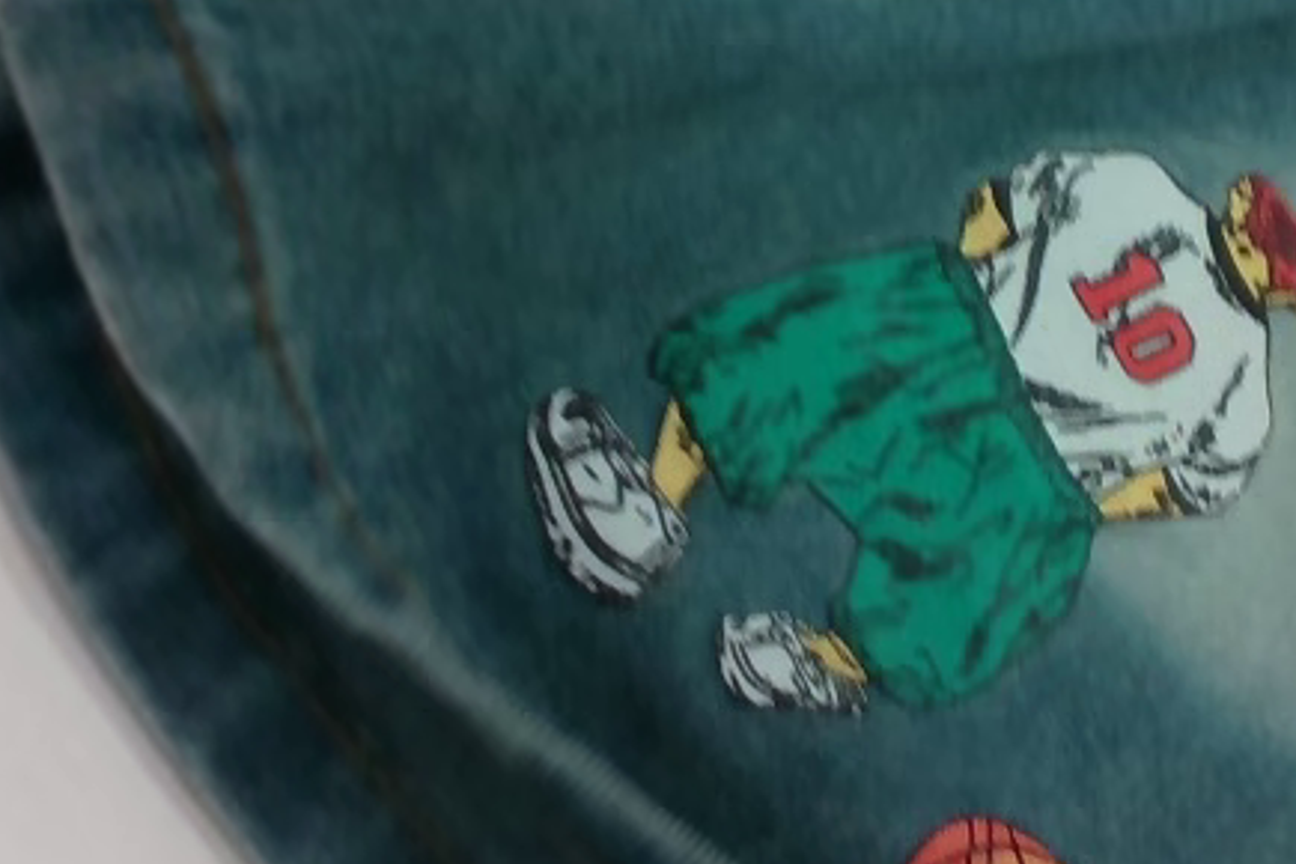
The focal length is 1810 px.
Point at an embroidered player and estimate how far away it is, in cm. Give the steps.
Pixel: (1026, 385)
Edge pixels: (876, 255), (1045, 630)
Size in pixels = √((1045 - 876)² + (630 - 255)²) = 411 px
True size ≈ 5.5 cm
Depth = focal length × true size / size in pixels = 1810 × 5.5 / 411 = 24.2 cm
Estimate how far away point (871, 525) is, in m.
0.23
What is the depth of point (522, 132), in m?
0.20
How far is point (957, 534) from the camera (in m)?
0.23
